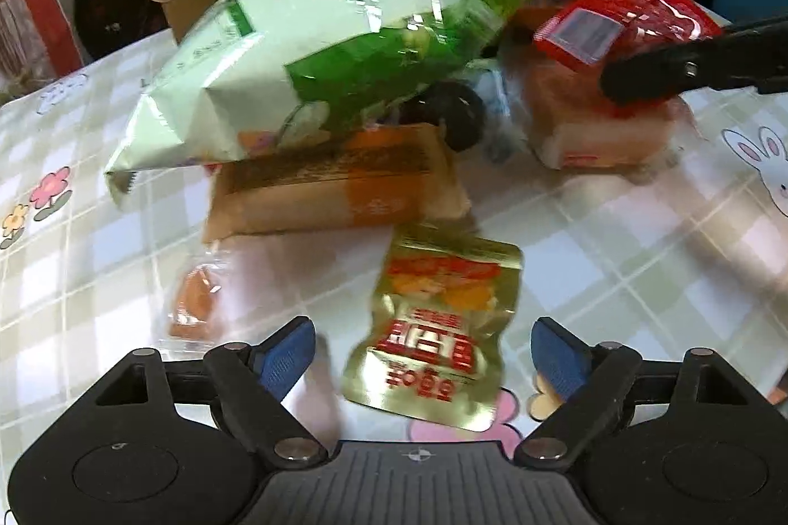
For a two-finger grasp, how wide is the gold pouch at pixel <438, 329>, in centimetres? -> 5.4
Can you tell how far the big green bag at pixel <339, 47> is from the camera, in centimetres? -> 11.8
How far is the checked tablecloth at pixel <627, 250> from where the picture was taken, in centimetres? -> 19.0
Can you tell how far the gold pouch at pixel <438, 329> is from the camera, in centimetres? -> 16.4
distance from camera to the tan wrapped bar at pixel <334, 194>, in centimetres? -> 17.9
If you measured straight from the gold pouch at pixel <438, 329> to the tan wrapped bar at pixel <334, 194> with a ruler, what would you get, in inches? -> 2.8
